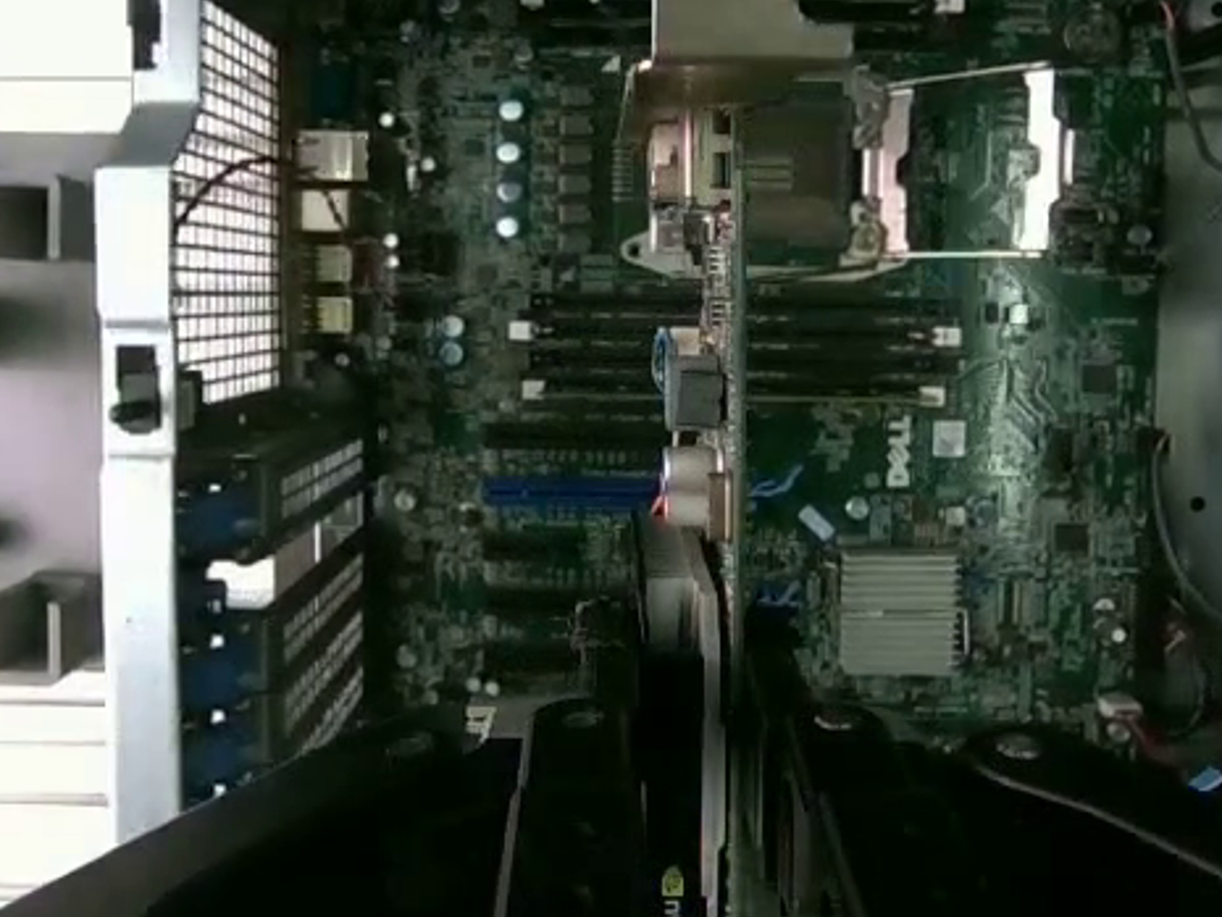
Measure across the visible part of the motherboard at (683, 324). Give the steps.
Physical size ≈ 30.3 cm
Opposite edges: (306, 317), (1154, 334)
Apparent size = sqrt((1154 - 306)^2 + (334 - 317)^2) = 848 px
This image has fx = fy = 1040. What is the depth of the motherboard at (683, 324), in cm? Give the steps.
Depth = focal length * physical size / apparent size = 1040 * 30.3 / 848 = 37.2 cm
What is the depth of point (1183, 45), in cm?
37.7
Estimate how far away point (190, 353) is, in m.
0.266
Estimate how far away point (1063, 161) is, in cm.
31.6
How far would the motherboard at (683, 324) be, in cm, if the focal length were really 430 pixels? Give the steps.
Depth = focal length * physical size / apparent size = 430 * 30.3 / 848 = 15.4 cm
